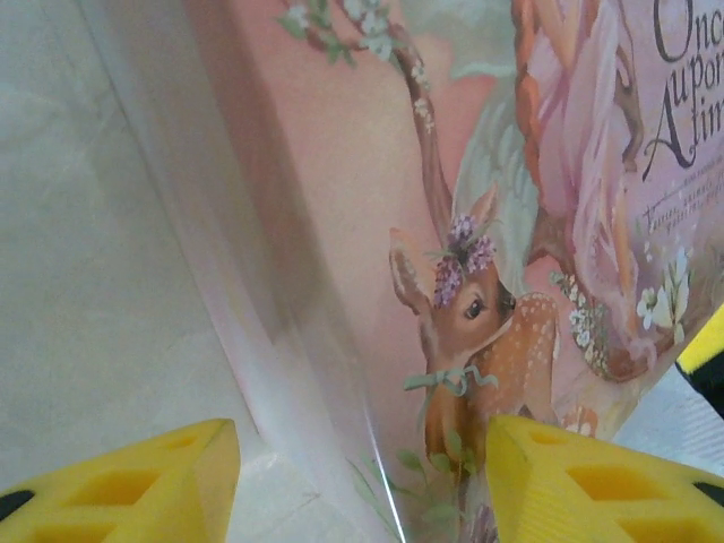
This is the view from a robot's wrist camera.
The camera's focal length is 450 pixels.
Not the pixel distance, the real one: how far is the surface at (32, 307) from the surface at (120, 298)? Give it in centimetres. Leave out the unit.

2.1

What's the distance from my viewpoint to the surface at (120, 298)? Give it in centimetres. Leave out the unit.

12.5

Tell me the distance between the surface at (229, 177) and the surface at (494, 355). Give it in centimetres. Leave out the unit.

6.0

